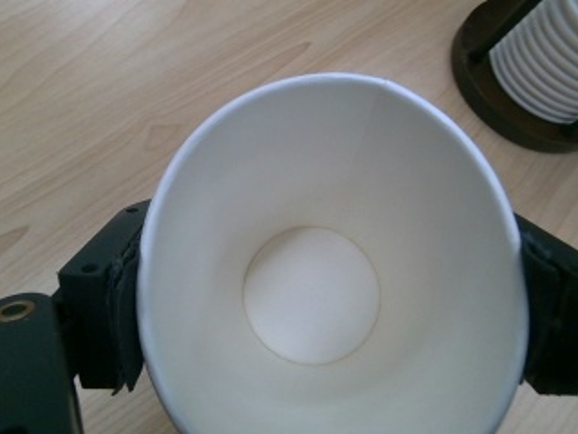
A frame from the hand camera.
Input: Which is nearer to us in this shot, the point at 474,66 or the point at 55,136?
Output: the point at 55,136
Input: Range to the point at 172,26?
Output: 21.5 cm
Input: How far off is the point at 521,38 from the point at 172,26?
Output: 18.5 cm
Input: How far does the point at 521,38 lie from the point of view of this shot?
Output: 20.6 cm
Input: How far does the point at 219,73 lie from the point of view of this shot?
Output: 21.0 cm
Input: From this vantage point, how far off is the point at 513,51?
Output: 21.0 cm
